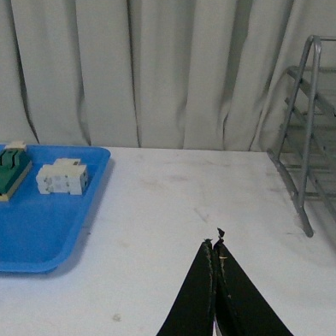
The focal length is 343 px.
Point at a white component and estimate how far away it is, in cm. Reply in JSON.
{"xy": [63, 178], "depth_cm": 57.7}
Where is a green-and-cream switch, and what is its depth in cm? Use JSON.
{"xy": [7, 175], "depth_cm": 58.8}
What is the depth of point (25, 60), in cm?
63.9
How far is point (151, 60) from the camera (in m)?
0.631
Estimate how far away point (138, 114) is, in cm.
71.1
